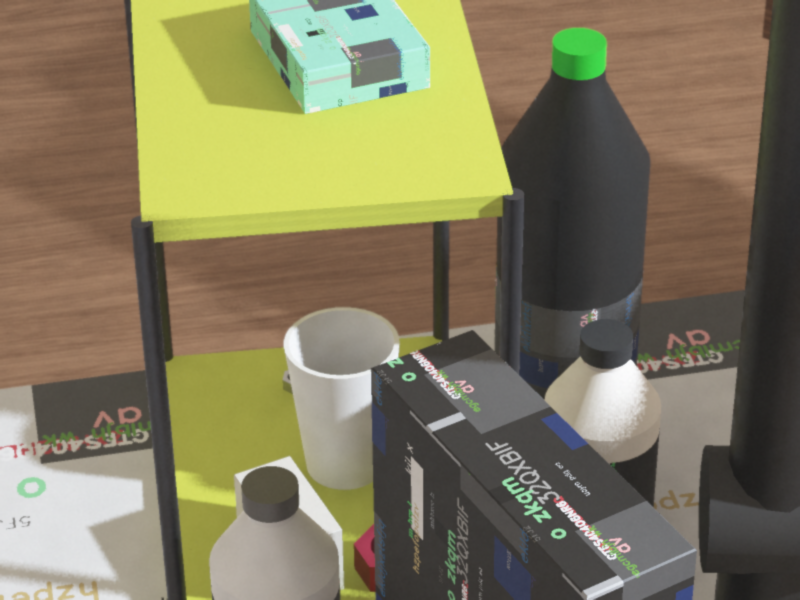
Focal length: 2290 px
Would you say point (471, 473) or the cup at pixel (337, 398) is farther from the camera? the cup at pixel (337, 398)
Camera-to-box at pixel (341, 49) range? Answer in feet. 4.0 feet
Is point (657, 122) farther from the camera than point (571, 381)? yes
In this picture, how far from the camera is point (259, 171)? Answer in feet. 3.8 feet
For this photo, is point (29, 73) or point (313, 513) closer to the camera? point (313, 513)
